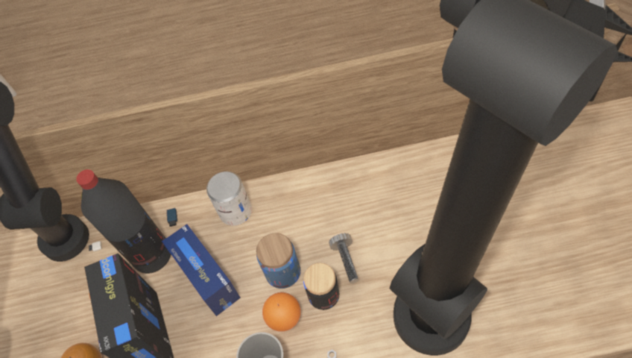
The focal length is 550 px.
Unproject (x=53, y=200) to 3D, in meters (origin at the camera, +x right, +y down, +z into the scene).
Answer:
(-0.523, 0.042, 1.095)

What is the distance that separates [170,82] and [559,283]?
178.2cm

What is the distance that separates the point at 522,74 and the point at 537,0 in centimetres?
14.5

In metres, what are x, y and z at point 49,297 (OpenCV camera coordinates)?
(-0.555, 0.246, 1.147)

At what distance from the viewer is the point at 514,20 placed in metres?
0.500

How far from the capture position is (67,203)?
1.473 metres

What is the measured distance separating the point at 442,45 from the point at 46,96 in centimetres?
182.2

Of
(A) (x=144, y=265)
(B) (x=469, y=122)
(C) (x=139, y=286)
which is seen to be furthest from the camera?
(A) (x=144, y=265)

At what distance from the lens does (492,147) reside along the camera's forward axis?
0.578 metres

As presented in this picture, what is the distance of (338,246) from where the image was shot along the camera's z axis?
111.1 centimetres

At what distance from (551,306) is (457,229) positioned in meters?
0.451

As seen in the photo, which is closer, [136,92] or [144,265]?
[144,265]

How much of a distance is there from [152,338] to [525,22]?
78.1 cm

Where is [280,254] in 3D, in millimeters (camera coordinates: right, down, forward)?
(-65, 140, 1018)

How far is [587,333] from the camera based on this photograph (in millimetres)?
998

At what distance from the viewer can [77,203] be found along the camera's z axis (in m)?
1.485

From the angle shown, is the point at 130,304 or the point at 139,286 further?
the point at 139,286

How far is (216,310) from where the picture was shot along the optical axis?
1.070 metres

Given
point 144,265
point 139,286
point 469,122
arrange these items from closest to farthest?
1. point 469,122
2. point 139,286
3. point 144,265

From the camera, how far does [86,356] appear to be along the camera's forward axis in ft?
3.303

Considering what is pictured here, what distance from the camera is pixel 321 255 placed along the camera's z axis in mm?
1134

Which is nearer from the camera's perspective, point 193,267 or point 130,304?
point 130,304

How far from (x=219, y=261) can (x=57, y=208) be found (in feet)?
1.119
